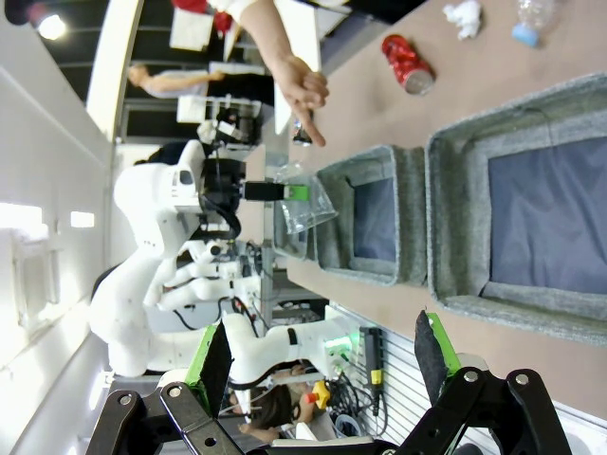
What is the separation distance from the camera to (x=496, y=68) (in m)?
0.38

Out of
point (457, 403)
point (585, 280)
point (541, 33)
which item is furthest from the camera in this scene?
point (541, 33)

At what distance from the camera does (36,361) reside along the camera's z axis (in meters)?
2.14

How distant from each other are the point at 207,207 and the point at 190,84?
9.191 feet

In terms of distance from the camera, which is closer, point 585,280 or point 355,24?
point 585,280

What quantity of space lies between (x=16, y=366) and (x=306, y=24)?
2905 mm

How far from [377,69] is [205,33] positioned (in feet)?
16.96

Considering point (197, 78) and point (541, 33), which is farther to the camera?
point (197, 78)

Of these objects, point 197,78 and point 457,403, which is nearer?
point 457,403

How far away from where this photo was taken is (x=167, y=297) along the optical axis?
201.0 centimetres

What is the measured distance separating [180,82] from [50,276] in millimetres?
2196

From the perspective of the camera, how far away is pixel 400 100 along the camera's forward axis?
1.951ft

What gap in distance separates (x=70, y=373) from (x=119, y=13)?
5.39 metres

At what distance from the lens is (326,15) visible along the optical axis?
96.04 inches

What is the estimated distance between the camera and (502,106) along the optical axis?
0.971 feet

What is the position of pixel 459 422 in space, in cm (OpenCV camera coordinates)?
(4.2, 4.9, 7.6)

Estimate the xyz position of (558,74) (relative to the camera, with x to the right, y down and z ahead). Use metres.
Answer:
(0.297, -0.187, 0.290)

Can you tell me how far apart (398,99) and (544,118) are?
0.33 metres

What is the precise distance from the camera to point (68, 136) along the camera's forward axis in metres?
3.11

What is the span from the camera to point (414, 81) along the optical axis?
50.5cm

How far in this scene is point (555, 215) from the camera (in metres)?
0.31

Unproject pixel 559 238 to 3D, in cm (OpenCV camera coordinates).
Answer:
(28.4, 0.3, 30.8)

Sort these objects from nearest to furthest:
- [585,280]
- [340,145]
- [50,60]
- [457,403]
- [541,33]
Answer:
1. [457,403]
2. [585,280]
3. [541,33]
4. [340,145]
5. [50,60]
